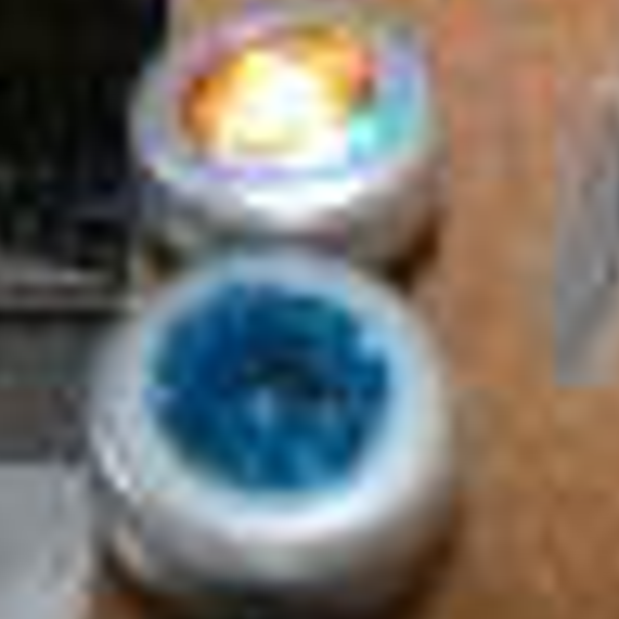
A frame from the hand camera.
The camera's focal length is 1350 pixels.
Q1. I'd like the distance from the camera to the spot at pixel (199, 186). Reply in plain English.
A1. The camera depth at the spot at pixel (199, 186) is 11.0 in.

Q2. I'd like the distance from the camera to the spot at pixel (457, 586). Reply in plain English.
A2. The camera depth at the spot at pixel (457, 586) is 10.3 in.

Q3. I'd like the distance from the camera to the spot at pixel (199, 135). Reply in plain English.
A3. The camera depth at the spot at pixel (199, 135) is 11.3 in.

Q4. I'd like the distance from the camera to the spot at pixel (328, 612). Reply in plain English.
A4. The camera depth at the spot at pixel (328, 612) is 9.3 in.

Q5. I'd like the distance from the camera to the spot at pixel (199, 315). Reply in plain English.
A5. The camera depth at the spot at pixel (199, 315) is 9.8 in.

Q6. I'd like the distance from the camera to the spot at pixel (483, 535). Reply in plain English.
A6. The camera depth at the spot at pixel (483, 535) is 10.5 in.

Q7. Determine whether the spot at pixel (161, 32) is positioned at a distance of less than 54 in from the camera. Answer yes or no.
A7. no

Q8. Tell me how far it is between the spot at pixel (483, 535) and the spot at pixel (328, 612). Reply in plain English.
A8. Straight-line distance, the spot at pixel (483, 535) to the spot at pixel (328, 612): 1.8 in.

